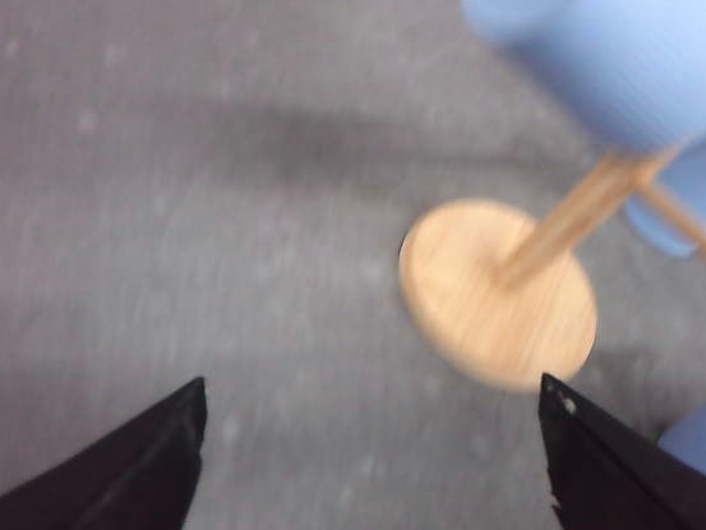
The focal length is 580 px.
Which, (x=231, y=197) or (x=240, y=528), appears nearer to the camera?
(x=240, y=528)

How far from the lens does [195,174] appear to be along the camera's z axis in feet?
1.320

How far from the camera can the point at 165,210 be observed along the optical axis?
38.0cm

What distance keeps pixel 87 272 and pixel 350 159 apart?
0.687ft

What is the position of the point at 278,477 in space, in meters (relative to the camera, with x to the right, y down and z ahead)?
(-0.039, 0.111, 0.310)

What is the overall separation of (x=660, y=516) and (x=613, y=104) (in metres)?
0.200

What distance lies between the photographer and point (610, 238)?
500 mm

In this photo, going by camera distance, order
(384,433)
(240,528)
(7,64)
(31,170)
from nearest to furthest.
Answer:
(240,528), (384,433), (31,170), (7,64)

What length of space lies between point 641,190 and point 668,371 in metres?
0.198

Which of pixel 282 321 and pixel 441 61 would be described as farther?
pixel 441 61

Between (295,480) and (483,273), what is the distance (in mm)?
194

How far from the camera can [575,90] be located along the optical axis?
235 millimetres

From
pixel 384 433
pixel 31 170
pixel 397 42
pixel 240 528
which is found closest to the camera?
pixel 240 528

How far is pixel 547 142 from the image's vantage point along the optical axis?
54.9 centimetres

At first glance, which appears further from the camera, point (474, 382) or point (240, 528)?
point (474, 382)

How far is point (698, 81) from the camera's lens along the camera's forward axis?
0.225 meters

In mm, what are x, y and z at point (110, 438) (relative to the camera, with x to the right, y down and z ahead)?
(-41, 29, 101)

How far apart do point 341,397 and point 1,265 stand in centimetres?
20.3

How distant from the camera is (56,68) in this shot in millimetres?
417

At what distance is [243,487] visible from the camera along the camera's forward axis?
0.301m

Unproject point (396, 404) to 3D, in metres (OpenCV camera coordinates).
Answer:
(0.026, 0.084, 0.351)

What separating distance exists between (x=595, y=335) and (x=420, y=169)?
0.187 m

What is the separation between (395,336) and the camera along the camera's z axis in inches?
14.87
